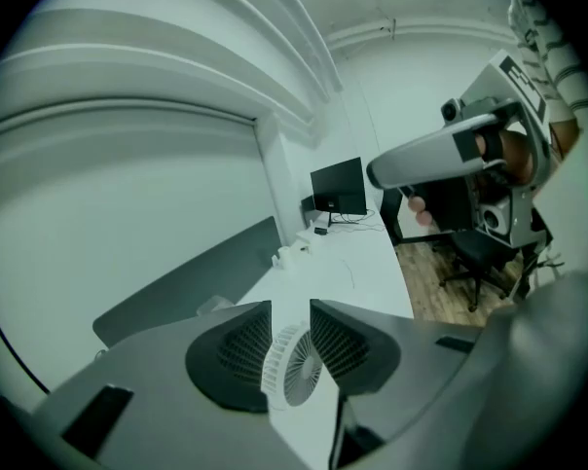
<question>Length of the straight line joining pixel (291,129) and pixel (284,311)? (Unit: meters)</question>
<answer>1.50 m</answer>
<question>For pixel (284,311) and pixel (333,146), which is farther from the camera?</question>
<answer>pixel (333,146)</answer>
<question>How far does the camera sit from pixel (291,129)? (Unit: meters)</question>
<answer>1.24 m</answer>
<question>What's the distance from my viewpoint to pixel (381,253)? (Unit: meters)</question>
<answer>0.62 m</answer>
